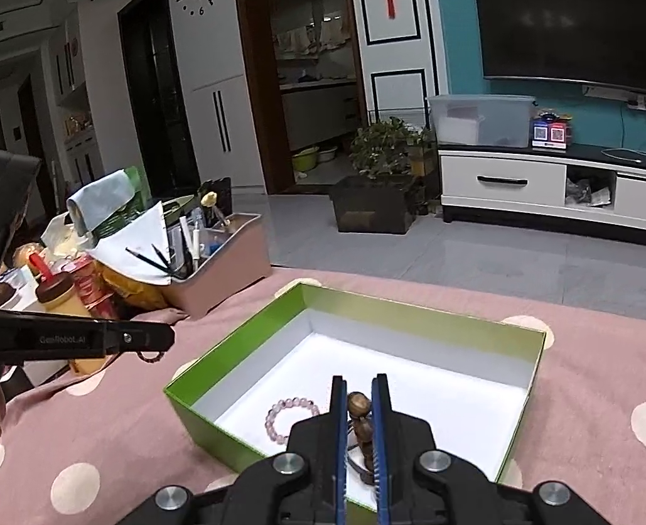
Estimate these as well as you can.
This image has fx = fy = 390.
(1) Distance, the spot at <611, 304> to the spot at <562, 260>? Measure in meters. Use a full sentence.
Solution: distance from the spot at <611, 304> to the spot at <562, 260> is roughly 0.35m
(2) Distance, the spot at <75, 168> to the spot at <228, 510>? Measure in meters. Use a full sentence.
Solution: distance from the spot at <75, 168> to the spot at <228, 510> is roughly 4.81m
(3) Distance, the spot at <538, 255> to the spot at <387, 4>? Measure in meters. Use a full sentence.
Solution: distance from the spot at <538, 255> to the spot at <387, 4> is roughly 1.55m
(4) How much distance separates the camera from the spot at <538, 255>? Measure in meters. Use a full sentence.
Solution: The distance between the camera and the spot at <538, 255> comes out to 1.44m.
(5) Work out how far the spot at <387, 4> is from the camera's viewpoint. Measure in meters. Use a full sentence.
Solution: In camera coordinates, the spot at <387, 4> has a depth of 1.78m.
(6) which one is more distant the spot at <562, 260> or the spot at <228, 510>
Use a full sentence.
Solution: In this photo, of the spot at <562, 260> and the spot at <228, 510>, the more distant one is the spot at <562, 260>.
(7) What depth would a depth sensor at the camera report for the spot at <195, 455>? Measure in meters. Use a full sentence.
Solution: From the lens, the spot at <195, 455> is about 0.33m away.
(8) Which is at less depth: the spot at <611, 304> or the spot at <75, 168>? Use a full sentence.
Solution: Of the spot at <611, 304> and the spot at <75, 168>, the one in front from the camera's view is the spot at <611, 304>.
